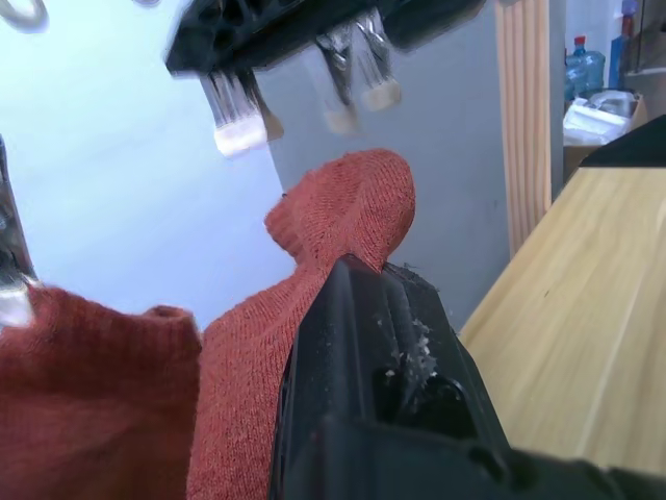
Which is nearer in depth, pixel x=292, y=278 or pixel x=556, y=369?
Pixel x=292, y=278
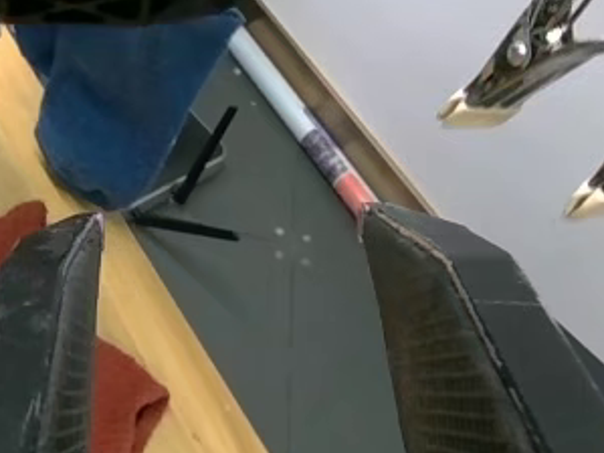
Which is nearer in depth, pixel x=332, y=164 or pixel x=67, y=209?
Pixel x=67, y=209
